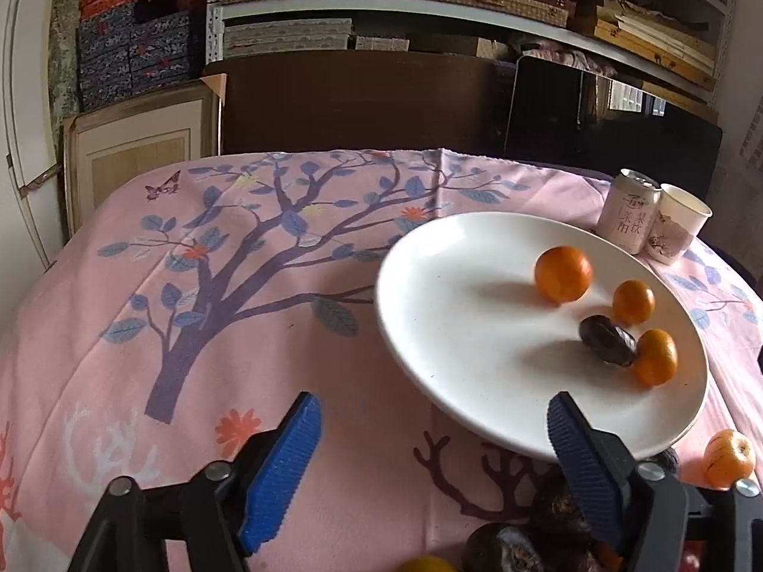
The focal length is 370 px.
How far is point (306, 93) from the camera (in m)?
0.893
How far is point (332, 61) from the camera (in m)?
0.857
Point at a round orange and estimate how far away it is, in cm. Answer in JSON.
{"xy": [562, 271], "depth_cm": 27.1}
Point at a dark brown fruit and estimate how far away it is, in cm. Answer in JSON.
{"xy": [602, 335], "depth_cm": 22.8}
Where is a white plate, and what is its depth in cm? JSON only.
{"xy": [466, 322], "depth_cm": 26.4}
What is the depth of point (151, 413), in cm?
16.8
